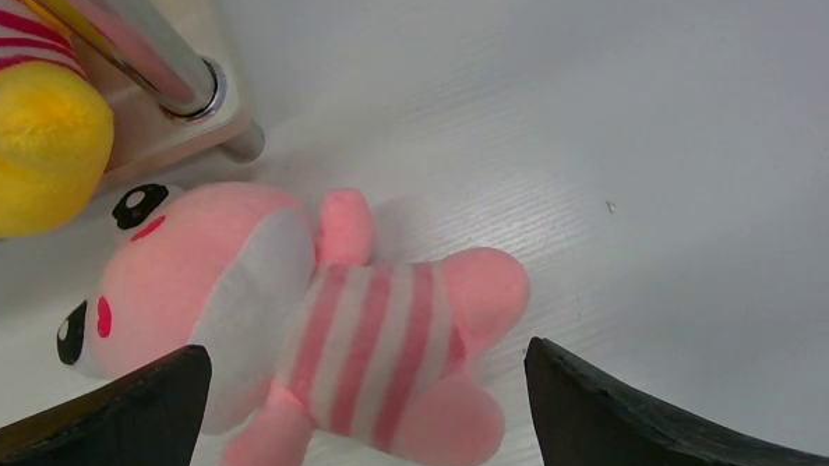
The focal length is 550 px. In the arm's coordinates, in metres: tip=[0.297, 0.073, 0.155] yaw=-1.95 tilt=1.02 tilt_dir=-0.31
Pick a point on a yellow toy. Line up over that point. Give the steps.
Yellow toy: at (24, 129)
Spot straight below the gripper: (392, 359)
Error right in the image ≈ -0.097 m
Error up in the image ≈ 0.066 m
Image right, in the arm's axes = (cos(yaw), sin(yaw)) = (cos(-1.95), sin(-1.95)) = (-0.370, -0.929)
Image up, in the arm's axes = (-sin(yaw), cos(yaw)) = (0.929, -0.370)
Move = error right × image right + error up × image up = -0.097 × (-0.370, -0.929) + 0.066 × (0.929, -0.370) = (0.097, 0.066) m
Target = tip + move = (0.297, 0.073) + (0.097, 0.066) = (0.394, 0.139) m
Distance to move = √(0.097² + 0.066²) = 0.117 m
Lined up already (within 0.02 m)? 0.117 ≥ 0.02, so no
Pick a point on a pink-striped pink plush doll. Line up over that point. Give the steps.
Pink-striped pink plush doll: at (328, 341)
Spot straight below the gripper: (392, 359)
Error right in the image ≈ -0.025 m
Error up in the image ≈ 0.007 m
Image right, in the arm's axes = (cos(yaw), sin(yaw)) = (cos(-1.95), sin(-1.95)) = (-0.370, -0.929)
Image up, in the arm's axes = (-sin(yaw), cos(yaw)) = (0.929, -0.370)
Move = error right × image right + error up × image up = -0.025 × (-0.370, -0.929) + 0.007 × (0.929, -0.370) = (0.016, 0.021) m
Target = tip + move = (0.297, 0.073) + (0.016, 0.021) = (0.313, 0.094) m
Distance to move = √(0.016² + 0.021²) = 0.026 m
Lined up already (within 0.02 m)? 0.026 ≥ 0.02, so no
